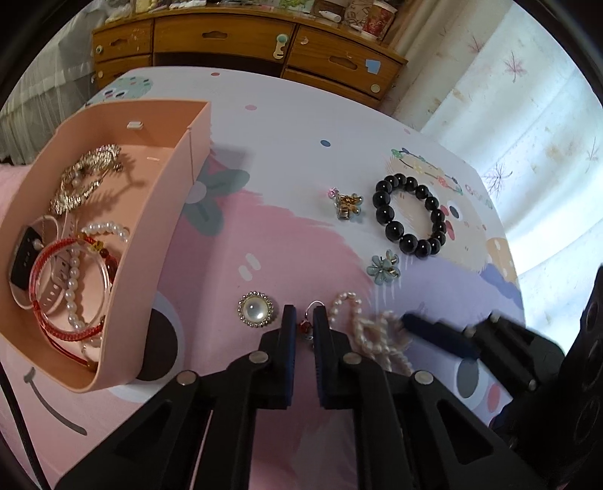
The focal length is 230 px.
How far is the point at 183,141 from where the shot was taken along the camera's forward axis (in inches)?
4.09

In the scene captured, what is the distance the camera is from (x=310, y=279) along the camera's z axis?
5.67 inches

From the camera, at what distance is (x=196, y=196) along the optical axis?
14.5 centimetres

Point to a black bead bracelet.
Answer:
(411, 215)

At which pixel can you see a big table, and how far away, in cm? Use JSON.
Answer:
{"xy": [302, 124], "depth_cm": 21.5}

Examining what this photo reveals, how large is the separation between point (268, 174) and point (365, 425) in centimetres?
16.9

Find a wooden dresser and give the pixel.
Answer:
(234, 42)

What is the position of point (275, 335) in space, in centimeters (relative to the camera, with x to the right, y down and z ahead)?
(-1.1, 3.5, 9.9)

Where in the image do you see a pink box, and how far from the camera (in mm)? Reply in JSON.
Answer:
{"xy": [158, 241], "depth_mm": 107}

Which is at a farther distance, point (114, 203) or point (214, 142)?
point (214, 142)

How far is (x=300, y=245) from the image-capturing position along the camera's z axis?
0.499 ft

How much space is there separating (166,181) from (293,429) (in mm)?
148

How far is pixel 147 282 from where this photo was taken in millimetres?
99

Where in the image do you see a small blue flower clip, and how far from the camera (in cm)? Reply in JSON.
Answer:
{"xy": [383, 268], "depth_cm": 15.9}

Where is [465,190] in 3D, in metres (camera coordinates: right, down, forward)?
(0.249, -0.099, 0.277)

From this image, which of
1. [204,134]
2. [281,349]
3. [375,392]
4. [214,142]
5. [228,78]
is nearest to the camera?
[375,392]

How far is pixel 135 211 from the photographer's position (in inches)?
4.92

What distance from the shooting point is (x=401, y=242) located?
0.171 metres

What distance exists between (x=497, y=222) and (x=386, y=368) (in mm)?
337

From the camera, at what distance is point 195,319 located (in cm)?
11.4

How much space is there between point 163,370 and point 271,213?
0.120 metres

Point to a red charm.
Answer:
[306, 327]

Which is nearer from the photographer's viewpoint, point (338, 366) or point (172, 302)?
point (338, 366)
